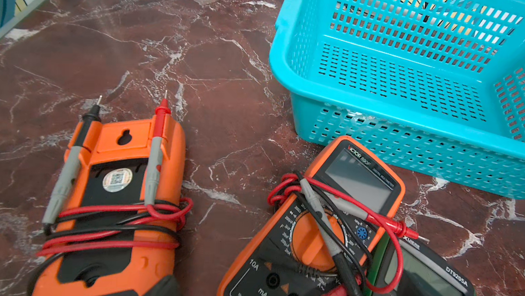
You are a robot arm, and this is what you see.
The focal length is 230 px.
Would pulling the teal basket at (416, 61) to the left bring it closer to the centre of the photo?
yes
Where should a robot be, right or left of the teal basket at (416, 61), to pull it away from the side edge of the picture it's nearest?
left
